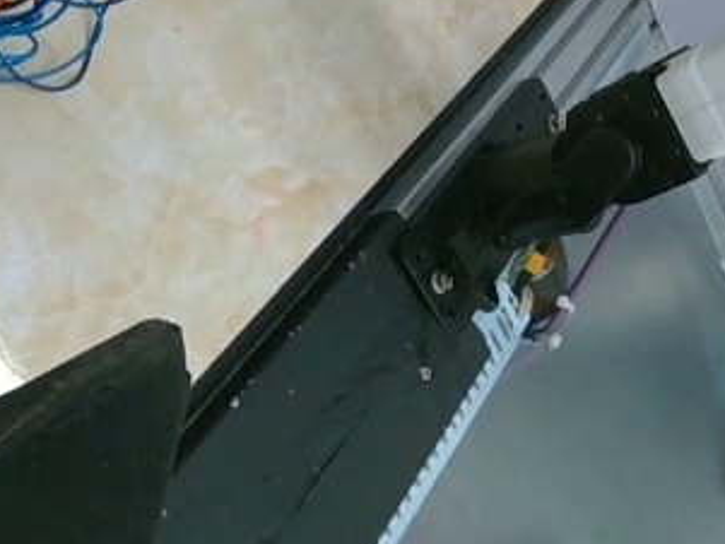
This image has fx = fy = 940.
How far is the point at (242, 3) from me, looking through this camera? Give it in metres.
Approx. 0.459 m

How far is the point at (162, 85) from me, looking through this camera? Give it in metres.
Approx. 0.423 m

How far is the point at (268, 386) from me, looking through this camera? Give it in metres.
Approx. 0.451 m

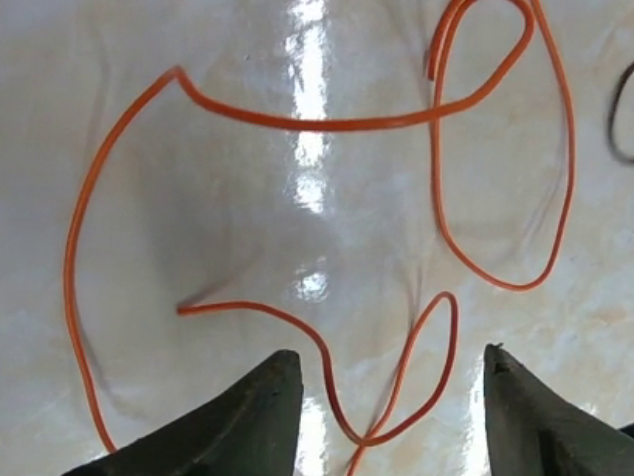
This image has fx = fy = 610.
How far is the point at (96, 442) from me, looking through this camera? Give it in metres.
Approx. 0.162 m

How far is the point at (11, 104) from me, looking through this camera? Give it in metres.
Approx. 0.131 m

How far is the point at (62, 44) from me, looking through this camera? Give it in metres.
Approx. 0.131 m

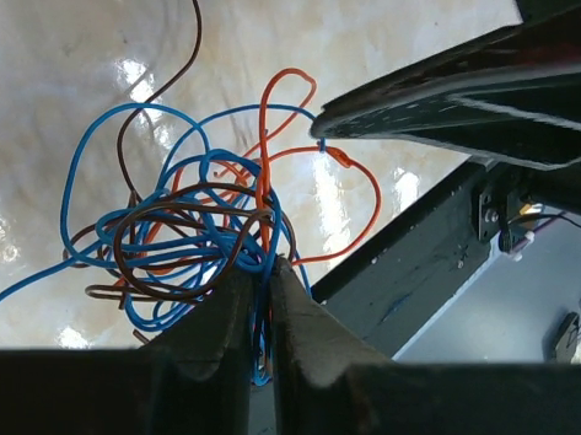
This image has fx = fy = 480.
How far is the point at (458, 127) from me, looking through this camera? Give it in metres.
Approx. 0.143 m

How far is the point at (69, 1) from me, looking through this camera? Give it in metres.
Approx. 0.169 m

How far is the point at (515, 291) from me, looking through this camera? Give it in metres.
Approx. 0.595 m

